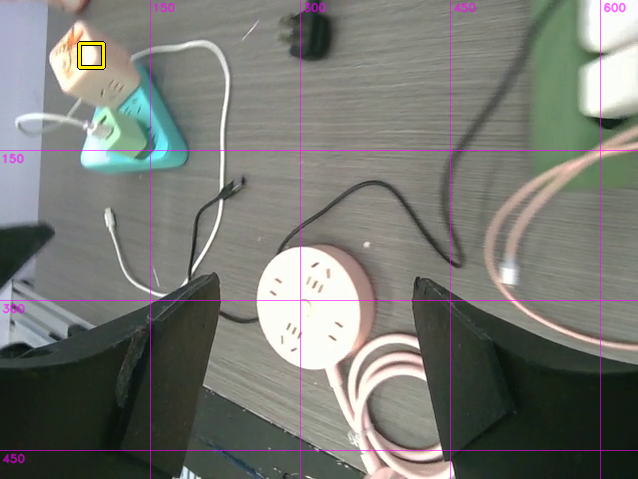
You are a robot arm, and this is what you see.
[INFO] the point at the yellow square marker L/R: left
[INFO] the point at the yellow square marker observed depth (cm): 37
